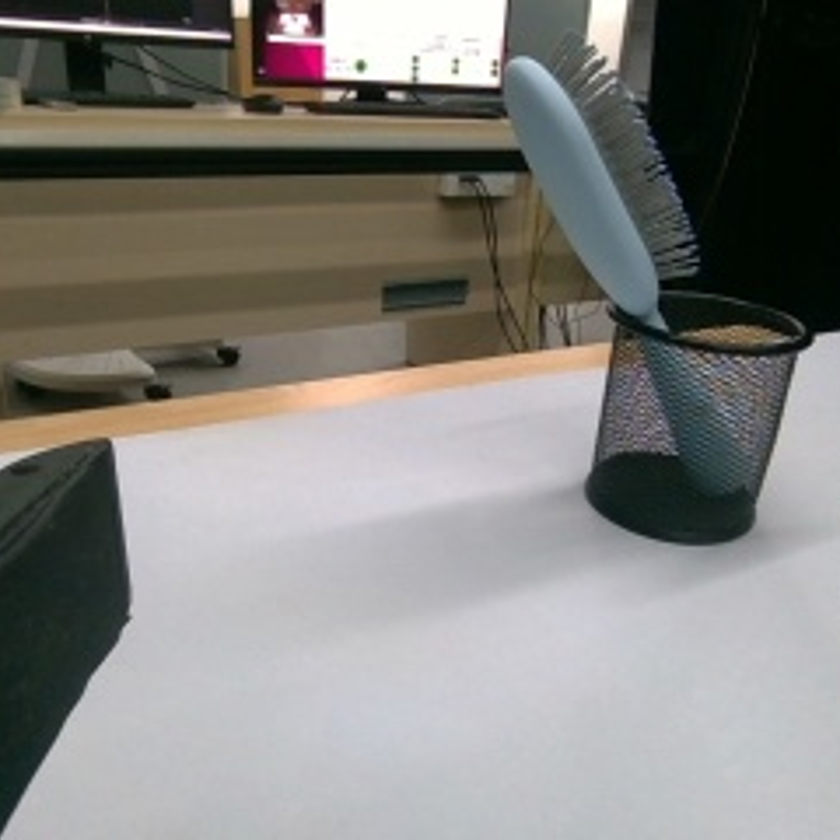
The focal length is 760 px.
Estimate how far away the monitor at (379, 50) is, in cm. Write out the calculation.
True size ≈ 61.1 cm
Opposite edges: (253, 50), (505, 50)
Size in pixels = 505 - 253 = 252 px
Depth = focal length * true size / size in pixels = 760 * 61.1 / 252 = 184.3 cm
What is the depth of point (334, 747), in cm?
23.5
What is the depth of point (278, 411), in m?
0.520
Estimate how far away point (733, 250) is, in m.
1.489
